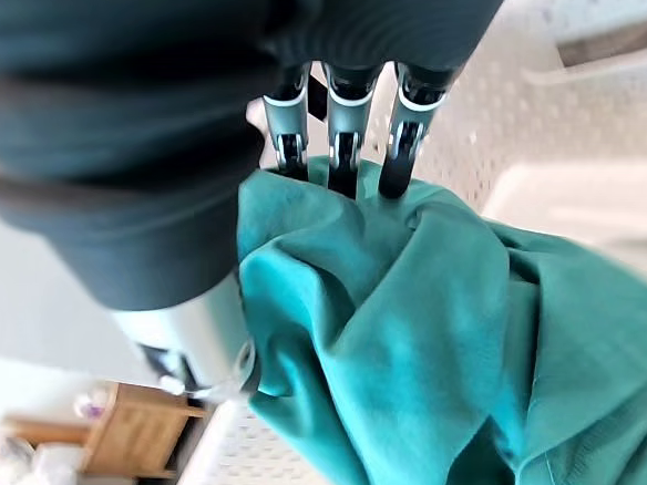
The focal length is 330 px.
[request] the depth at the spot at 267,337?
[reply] 106 mm
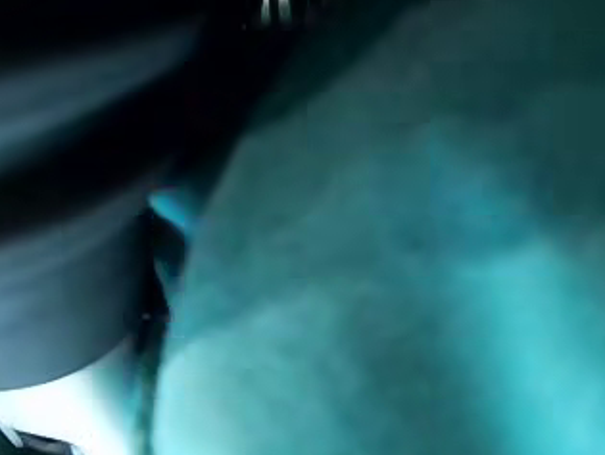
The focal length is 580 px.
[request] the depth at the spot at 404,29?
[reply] 56 mm
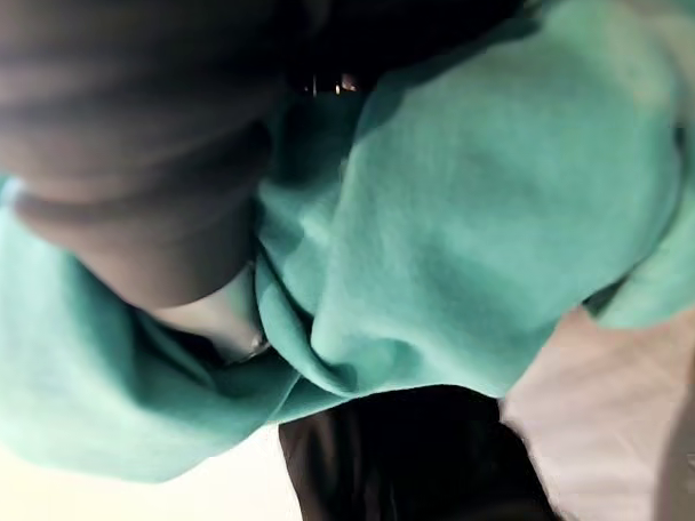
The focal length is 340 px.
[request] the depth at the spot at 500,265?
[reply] 69 mm
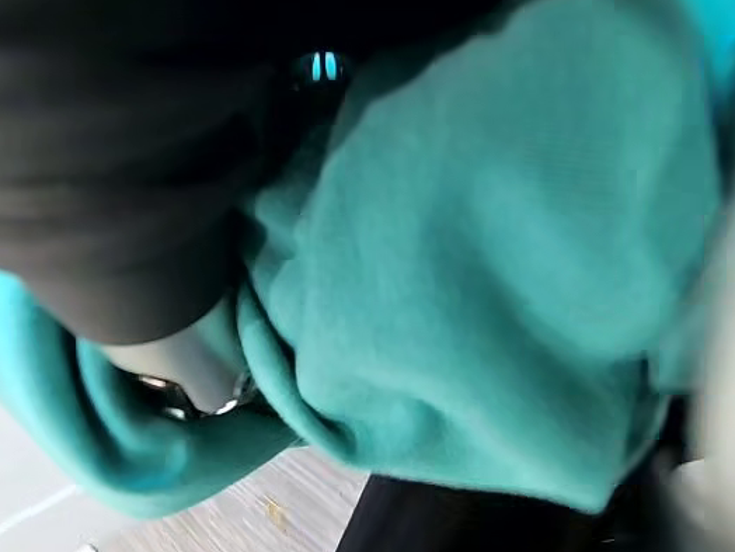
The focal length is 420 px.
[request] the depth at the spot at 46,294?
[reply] 61 mm
